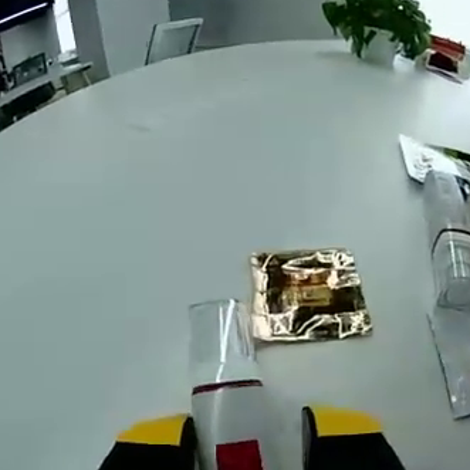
Depth-wise, which is further back, the gold foil packet or the white bottle at 230,409?
The gold foil packet.
Edge to edge, how wide is the gold foil packet? Answer in cm.
About 6.2 cm.
